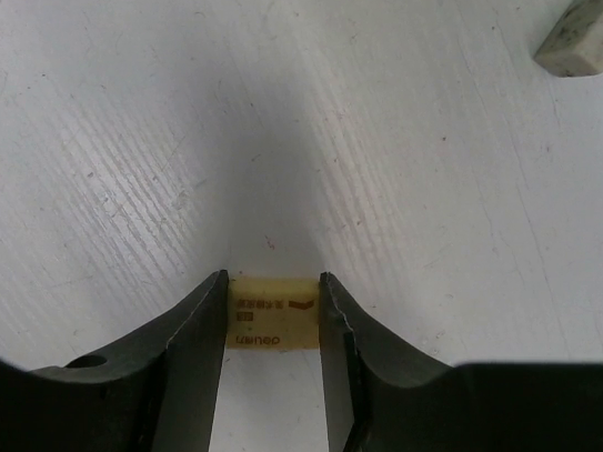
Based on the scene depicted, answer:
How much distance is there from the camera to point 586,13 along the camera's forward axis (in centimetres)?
13.0

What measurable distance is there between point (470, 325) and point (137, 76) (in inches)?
5.70

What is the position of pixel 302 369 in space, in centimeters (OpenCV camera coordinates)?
(0.0, 5.4, 16.2)

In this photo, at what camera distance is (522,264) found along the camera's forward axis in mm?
161

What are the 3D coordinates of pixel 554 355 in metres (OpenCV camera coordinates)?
(0.101, 0.052, 0.173)

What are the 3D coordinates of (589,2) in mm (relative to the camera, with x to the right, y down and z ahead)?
(86, -67, 131)

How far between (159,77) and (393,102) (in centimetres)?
7.3

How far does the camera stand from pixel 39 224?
137 mm

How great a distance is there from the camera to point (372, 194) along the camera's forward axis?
14.8cm

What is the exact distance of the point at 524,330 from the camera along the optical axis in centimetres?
16.8

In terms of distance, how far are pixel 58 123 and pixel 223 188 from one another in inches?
2.11

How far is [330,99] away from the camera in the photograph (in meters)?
0.14

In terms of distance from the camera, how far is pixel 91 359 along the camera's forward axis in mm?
74

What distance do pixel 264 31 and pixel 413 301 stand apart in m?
0.10

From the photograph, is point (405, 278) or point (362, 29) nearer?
point (362, 29)

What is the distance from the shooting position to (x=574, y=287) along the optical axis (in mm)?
166

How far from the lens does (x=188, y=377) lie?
0.09 meters

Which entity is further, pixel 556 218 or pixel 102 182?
pixel 556 218

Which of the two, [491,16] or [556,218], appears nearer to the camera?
[491,16]

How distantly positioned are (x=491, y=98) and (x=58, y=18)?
0.443 feet

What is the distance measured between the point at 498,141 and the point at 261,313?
9.8cm
